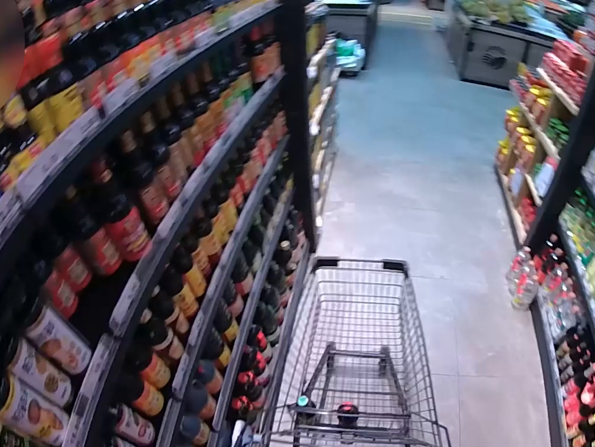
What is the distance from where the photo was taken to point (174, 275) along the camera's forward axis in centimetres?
84.9

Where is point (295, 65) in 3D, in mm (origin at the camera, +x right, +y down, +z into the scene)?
(-36, -709, 1516)

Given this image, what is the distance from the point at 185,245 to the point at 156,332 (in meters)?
0.254

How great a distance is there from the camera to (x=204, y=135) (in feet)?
2.966

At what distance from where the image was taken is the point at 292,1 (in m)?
1.306

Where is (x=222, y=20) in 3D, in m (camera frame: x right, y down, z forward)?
(-0.224, -0.547, 0.854)

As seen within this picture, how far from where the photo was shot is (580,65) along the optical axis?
158.9cm

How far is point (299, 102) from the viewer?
1.664 metres

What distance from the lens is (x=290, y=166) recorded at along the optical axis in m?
1.750

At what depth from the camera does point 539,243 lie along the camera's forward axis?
5.830 ft

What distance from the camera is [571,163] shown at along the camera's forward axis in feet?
4.702

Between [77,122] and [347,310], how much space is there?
1193 millimetres

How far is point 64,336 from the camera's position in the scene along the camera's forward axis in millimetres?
449

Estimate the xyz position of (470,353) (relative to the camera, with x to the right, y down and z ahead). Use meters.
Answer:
(0.860, 0.645, 1.580)
